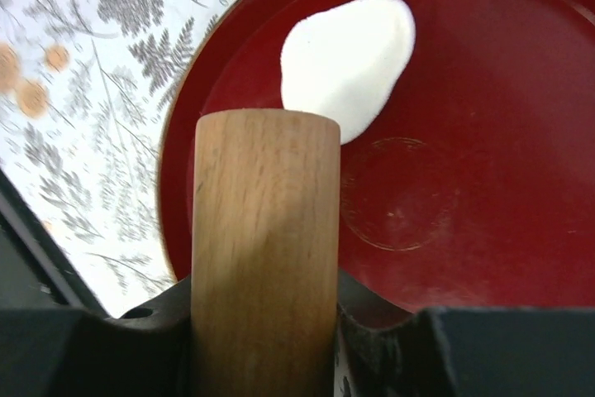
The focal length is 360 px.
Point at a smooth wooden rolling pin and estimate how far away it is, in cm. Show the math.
Pixel: (267, 149)
Edge pixels: (193, 252), (336, 255)
Size in pixels = √((336 − 193)² + (255 − 252)²) = 143 px
Real size ≈ 3.5 cm
Depth = focal length × real size ÷ size in pixels = 360 × 3.5 ÷ 143 = 8.8 cm
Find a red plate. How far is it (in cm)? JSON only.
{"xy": [481, 163], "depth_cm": 21.2}
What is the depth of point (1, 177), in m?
0.294
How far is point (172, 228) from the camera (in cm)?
24.0
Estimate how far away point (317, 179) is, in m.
0.086
